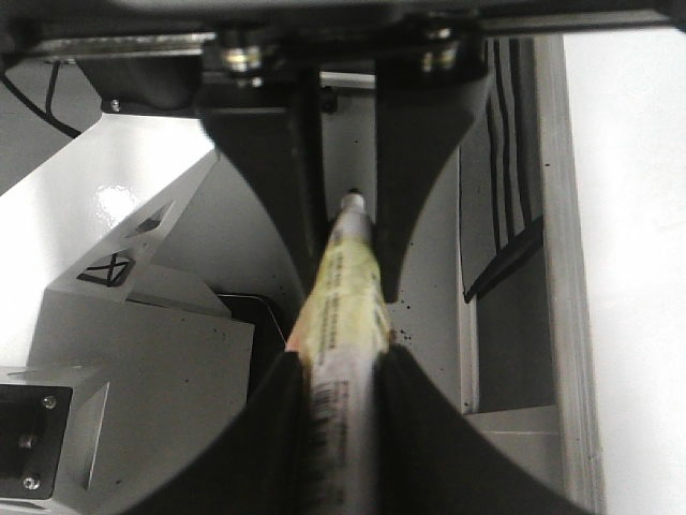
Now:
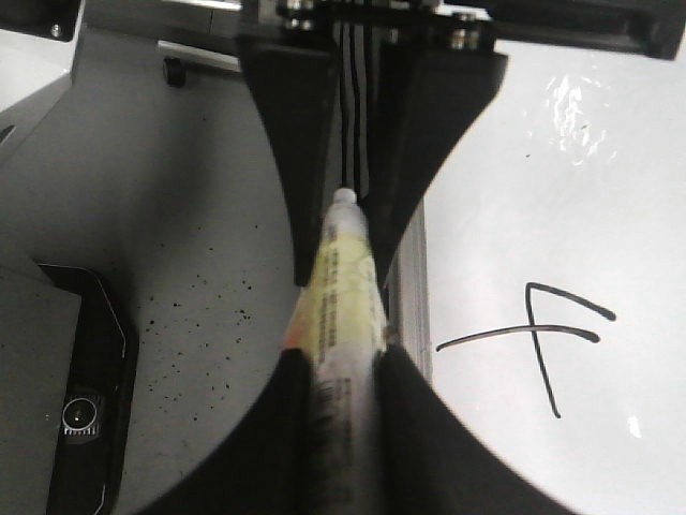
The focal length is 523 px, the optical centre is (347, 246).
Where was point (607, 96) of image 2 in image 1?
out of view
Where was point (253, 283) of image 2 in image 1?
[411, 303]
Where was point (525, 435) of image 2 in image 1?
out of view
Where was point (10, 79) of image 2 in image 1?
[166, 161]
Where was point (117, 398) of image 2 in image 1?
hidden
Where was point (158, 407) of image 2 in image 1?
hidden
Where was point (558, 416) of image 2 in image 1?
out of view
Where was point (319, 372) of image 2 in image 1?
moved
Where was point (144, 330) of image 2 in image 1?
hidden
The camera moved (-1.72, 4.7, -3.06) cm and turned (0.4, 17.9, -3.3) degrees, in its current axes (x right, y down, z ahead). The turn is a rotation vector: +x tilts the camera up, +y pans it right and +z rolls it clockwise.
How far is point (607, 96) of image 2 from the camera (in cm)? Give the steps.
Same point in image 1: out of view, so can't triangulate
Depth ≈ 30.5 cm
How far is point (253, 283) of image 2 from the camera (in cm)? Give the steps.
Same point in image 1: (411, 303)
Lens distortion: small
With the camera's turn undone = (411, 303) rotated by (-0.4, -17.9, 3.3) degrees = (243, 306)
Shift in y = 306 − 283 = 23 px
Pixels from centre = 306 − 246 = 60 px
Depth = (focal length × move down − pixels from centre × move ahead) ÷ shift = (523 × 4.7 − 60 × (-3.06)) ÷ 23 = (2458.1 − (-183.6)) ÷ 23 = 2641.7 ÷ 23 = 114.9 cm
